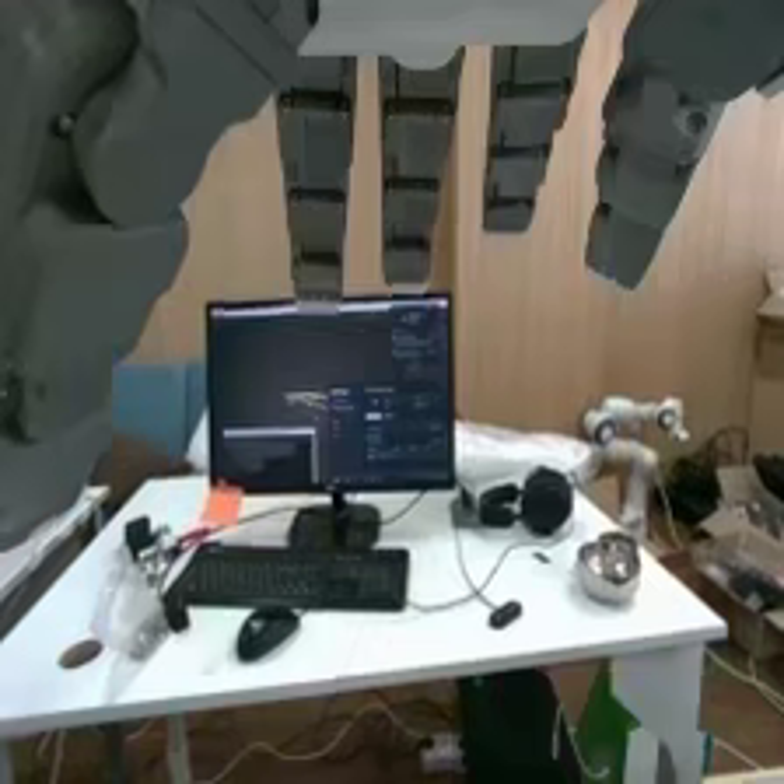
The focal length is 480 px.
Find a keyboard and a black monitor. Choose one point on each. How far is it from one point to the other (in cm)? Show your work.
Keyboard: pixel (218, 575), depth ≈ 91.6 cm
Black monitor: pixel (351, 397), depth ≈ 104.7 cm
Gap in the image plane ≈ 35.3 cm
Depth gap = 104.7 − 91.6 = 13.1 cm
Distance = √(gap in the image plane² + depth gap²) = √(35.3² + 13.1²) = 37.7 cm
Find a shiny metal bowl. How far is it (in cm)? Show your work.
Location: (607, 568)
Edges: (579, 568), (638, 568)
Apparent size = 638 − 579 = 59 px
Actual size ≈ 10.7 cm
Distance from the camera = focal length × actual size / apparent size = 480 × 10.7 / 59 = 87.1 cm
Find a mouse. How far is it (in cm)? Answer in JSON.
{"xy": [264, 631], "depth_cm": 75.1}
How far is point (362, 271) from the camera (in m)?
2.693
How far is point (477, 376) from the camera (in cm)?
266.0
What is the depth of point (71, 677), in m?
0.712
